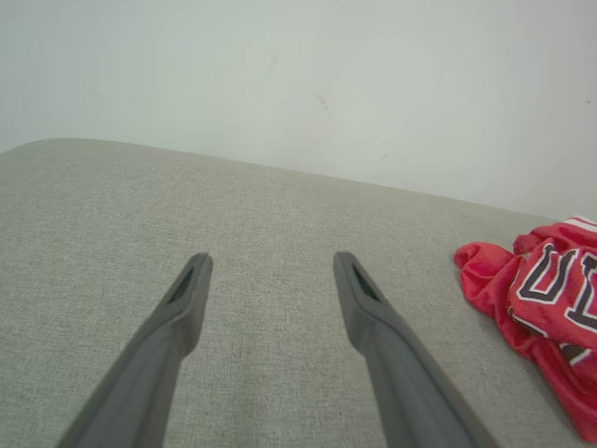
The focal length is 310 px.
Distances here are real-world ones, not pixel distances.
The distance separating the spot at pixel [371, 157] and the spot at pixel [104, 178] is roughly 52.6 centimetres.
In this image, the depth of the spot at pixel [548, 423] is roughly 20.9 centimetres.
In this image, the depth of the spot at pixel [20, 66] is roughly 49.1 centimetres.
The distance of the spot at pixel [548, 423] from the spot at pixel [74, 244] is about 35.3 centimetres.
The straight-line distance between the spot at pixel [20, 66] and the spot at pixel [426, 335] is 75.3 centimetres.
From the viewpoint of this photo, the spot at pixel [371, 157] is 67.8 centimetres away.
